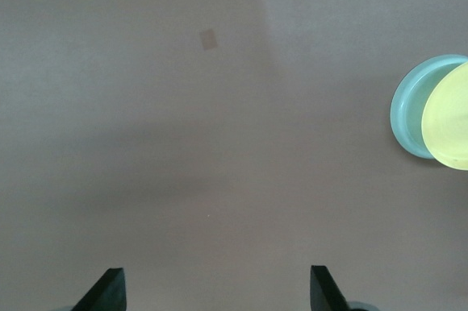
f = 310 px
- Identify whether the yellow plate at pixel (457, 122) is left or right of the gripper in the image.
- right
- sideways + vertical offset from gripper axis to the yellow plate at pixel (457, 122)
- right: 0.315 m, up: 0.083 m
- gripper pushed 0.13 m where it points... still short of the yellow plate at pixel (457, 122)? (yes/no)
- yes
